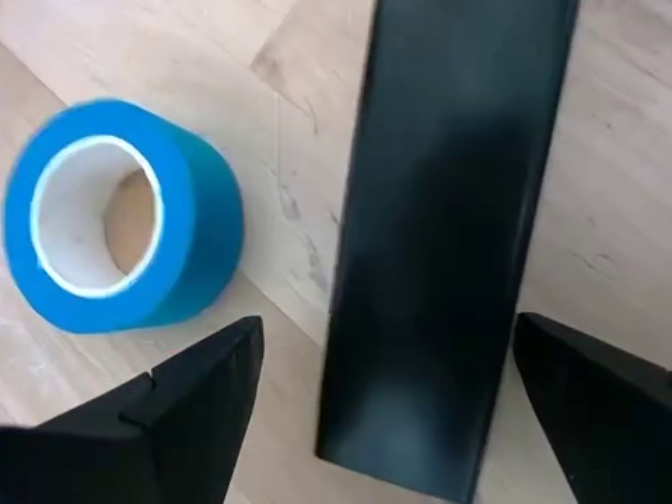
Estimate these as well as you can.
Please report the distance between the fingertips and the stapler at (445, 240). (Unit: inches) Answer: About 1.2 inches straight-line.
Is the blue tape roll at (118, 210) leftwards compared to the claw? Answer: yes
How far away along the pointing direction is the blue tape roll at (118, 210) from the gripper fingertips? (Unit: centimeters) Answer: 3.4 centimeters from the fingertips.
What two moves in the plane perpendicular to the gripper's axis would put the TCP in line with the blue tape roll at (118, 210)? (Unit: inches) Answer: Shift 3.0 inches to the left and 0.8 inches up.
